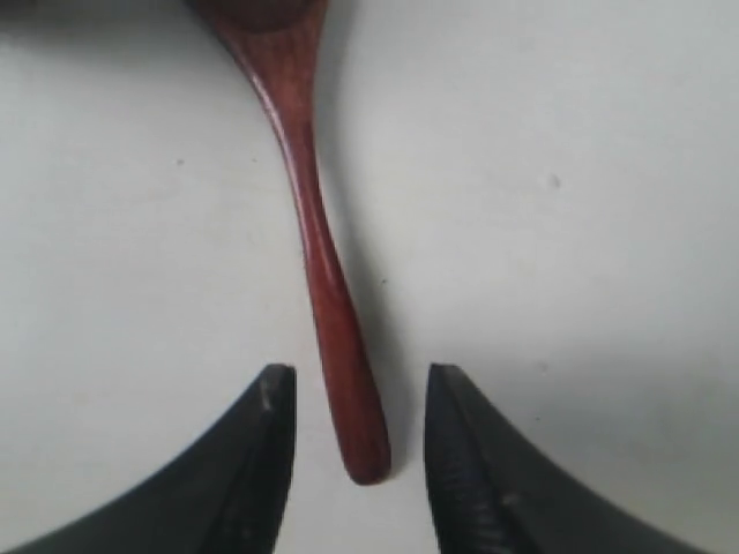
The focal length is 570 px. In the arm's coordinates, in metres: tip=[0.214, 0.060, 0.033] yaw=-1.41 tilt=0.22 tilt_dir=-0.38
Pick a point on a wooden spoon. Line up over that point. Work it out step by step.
Wooden spoon: pixel (270, 35)
Where the gripper would land: (347, 344)
Error right in the image ≈ -0.021 m
Error up in the image ≈ 0.082 m
Image right, in the arm's axes = (cos(yaw), sin(yaw)) = (cos(-1.41), sin(-1.41)) = (0.160, -0.987)
Image up, in the arm's axes = (-sin(yaw), cos(yaw)) = (0.987, 0.160)
Move = error right × image right + error up × image up = -0.021 × (0.160, -0.987) + 0.082 × (0.987, 0.160) = (0.078, 0.034) m
New position = tip + move = (0.214, 0.060) + (0.078, 0.034) = (0.292, 0.094) m
Distance to move = √(0.078² + 0.034²) = 0.085 m
Lined up to begin with (within 0.02 m)? 0.085 ≥ 0.02, so no
